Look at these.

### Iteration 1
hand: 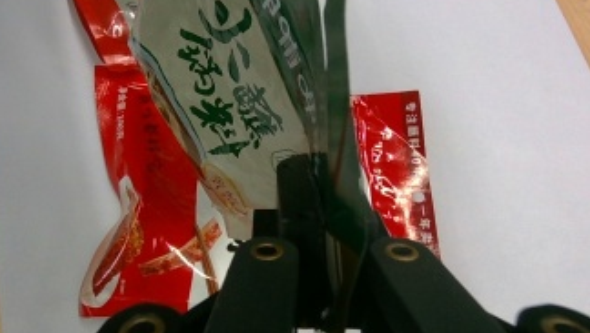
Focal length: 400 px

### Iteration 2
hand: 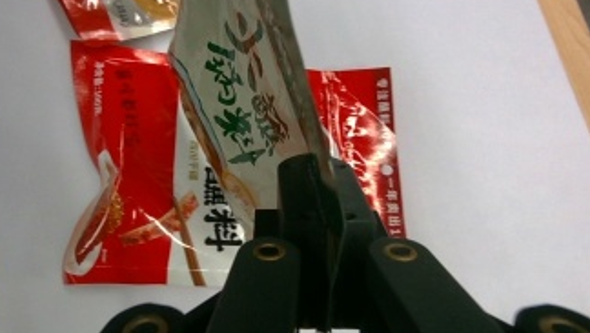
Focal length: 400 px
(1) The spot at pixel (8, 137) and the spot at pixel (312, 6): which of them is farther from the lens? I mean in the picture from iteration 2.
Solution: the spot at pixel (312, 6)
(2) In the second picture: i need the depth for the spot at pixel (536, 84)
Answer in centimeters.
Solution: 37.7 centimeters
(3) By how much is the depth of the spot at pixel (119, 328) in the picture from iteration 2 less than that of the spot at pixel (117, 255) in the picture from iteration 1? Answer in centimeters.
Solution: 15.8 centimeters
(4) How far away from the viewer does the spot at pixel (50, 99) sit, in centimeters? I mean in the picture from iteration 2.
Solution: 24.4 centimeters
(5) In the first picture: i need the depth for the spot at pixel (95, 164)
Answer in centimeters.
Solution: 23.9 centimeters
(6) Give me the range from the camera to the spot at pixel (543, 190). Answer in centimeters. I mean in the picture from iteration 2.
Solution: 35.4 centimeters
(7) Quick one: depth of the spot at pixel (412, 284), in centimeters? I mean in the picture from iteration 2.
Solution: 6.3 centimeters
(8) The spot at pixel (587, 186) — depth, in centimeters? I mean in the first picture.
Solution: 34.0 centimeters
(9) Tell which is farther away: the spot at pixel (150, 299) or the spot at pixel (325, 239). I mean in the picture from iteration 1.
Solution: the spot at pixel (150, 299)
